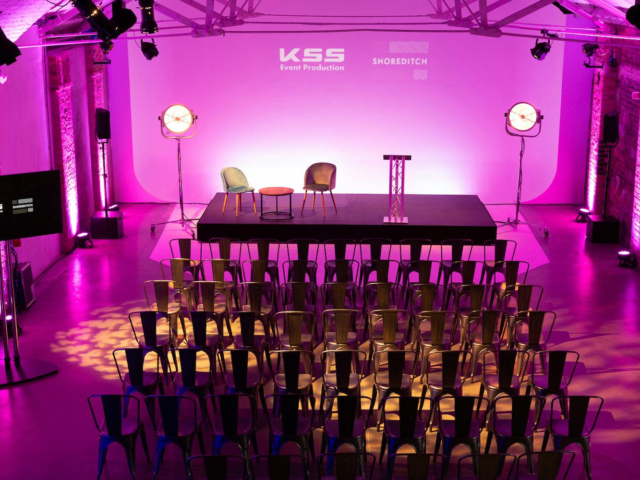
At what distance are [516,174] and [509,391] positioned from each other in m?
8.96

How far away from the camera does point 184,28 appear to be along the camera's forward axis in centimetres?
1461

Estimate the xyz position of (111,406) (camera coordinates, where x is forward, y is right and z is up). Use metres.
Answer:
(6.18, -1.59, -1.27)

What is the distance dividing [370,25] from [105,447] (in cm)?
1042

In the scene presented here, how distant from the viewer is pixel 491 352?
869 centimetres

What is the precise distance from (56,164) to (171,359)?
15.2 ft

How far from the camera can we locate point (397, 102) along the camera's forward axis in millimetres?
14973

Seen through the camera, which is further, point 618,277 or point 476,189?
point 476,189

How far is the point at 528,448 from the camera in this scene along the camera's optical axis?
6.22 m

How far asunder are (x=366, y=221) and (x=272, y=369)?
15.3 feet

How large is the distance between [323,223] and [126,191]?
16.8 ft

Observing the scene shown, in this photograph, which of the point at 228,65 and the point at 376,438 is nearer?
the point at 376,438

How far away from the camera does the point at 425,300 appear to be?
8.78 meters

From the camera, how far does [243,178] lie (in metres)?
14.1

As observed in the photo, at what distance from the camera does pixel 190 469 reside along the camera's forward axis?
6065 millimetres

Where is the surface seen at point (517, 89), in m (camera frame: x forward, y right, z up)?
(14.90, 3.65, 2.79)

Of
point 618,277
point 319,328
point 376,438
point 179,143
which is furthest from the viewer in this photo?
point 179,143

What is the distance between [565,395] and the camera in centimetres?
699

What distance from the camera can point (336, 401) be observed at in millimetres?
7596

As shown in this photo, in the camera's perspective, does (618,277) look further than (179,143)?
No

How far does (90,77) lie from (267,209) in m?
3.81

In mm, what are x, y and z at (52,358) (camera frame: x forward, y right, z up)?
(8917, -2939, -1306)

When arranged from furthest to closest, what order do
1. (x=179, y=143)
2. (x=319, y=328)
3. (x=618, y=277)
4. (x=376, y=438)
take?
(x=179, y=143), (x=618, y=277), (x=319, y=328), (x=376, y=438)
